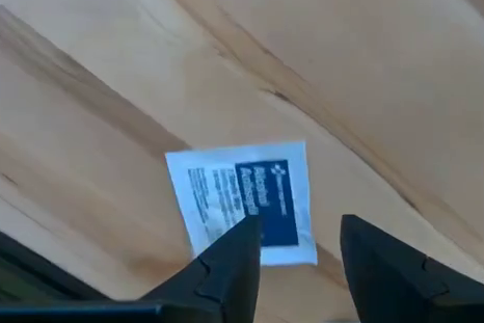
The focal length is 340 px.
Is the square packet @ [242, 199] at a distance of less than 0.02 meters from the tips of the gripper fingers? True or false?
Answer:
False.
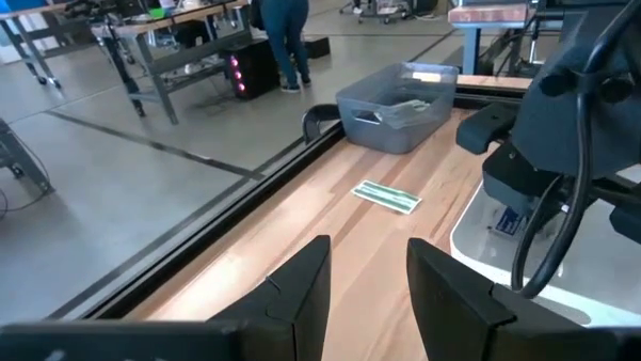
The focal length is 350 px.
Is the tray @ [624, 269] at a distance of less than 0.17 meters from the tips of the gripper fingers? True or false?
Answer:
False.
